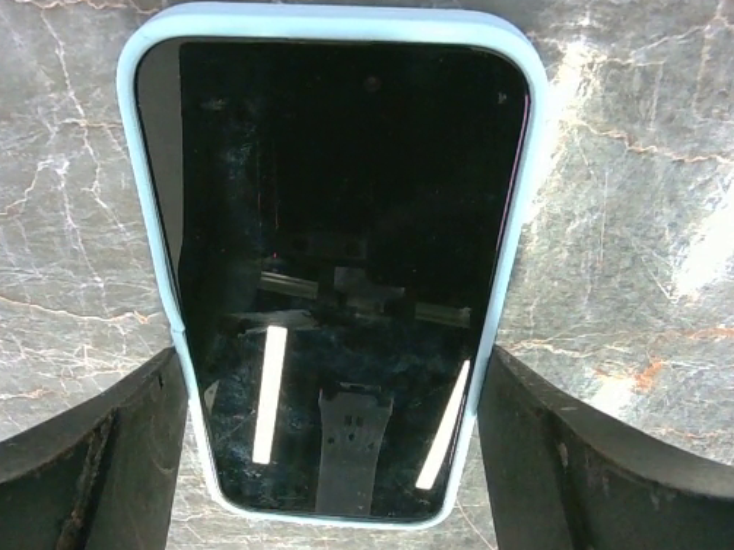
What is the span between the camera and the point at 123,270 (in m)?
0.136

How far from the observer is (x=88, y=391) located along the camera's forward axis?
0.538ft

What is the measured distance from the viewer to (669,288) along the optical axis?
136mm

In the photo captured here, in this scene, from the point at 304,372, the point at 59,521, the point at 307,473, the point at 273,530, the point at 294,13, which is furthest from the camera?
the point at 273,530

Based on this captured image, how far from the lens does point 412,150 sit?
0.354 ft

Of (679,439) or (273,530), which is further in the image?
(273,530)

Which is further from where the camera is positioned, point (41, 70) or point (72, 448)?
point (41, 70)

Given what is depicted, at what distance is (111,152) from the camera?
0.117 m

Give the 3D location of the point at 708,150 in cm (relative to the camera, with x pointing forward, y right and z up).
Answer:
(11.5, 6.7, 2.4)

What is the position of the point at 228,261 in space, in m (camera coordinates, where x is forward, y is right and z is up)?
(0.123, -0.030, 0.003)

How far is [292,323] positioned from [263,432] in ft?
0.136

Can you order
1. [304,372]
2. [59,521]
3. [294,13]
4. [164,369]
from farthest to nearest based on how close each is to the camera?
1. [304,372]
2. [164,369]
3. [294,13]
4. [59,521]

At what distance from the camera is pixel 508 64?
0.322 feet

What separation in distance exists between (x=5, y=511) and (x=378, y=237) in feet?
0.262

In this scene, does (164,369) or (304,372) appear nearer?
(164,369)

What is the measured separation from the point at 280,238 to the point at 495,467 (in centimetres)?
6.8

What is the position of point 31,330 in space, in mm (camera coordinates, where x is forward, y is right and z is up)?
(149, -91, -15)

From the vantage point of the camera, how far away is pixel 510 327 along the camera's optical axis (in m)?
0.145

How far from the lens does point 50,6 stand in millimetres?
100

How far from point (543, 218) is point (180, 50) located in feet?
0.262

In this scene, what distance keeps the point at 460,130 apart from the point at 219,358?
0.079m

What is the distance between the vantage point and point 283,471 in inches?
6.57

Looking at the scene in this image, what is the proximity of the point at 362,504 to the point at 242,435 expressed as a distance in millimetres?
45
